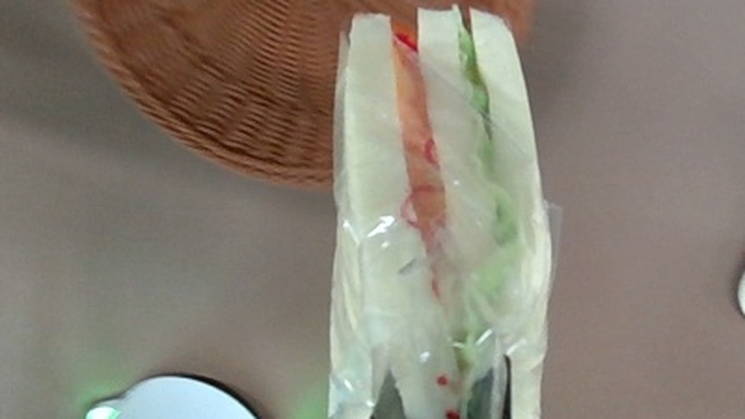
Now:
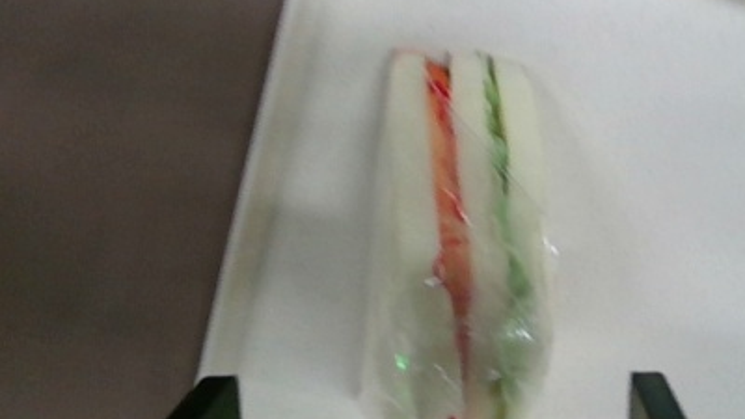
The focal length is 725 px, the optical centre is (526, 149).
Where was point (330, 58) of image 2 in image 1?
out of view
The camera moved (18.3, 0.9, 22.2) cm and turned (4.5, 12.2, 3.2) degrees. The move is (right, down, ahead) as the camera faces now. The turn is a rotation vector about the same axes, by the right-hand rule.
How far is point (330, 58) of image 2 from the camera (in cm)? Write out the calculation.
In image 1: out of view, so can't triangulate
Depth ≈ 25.4 cm
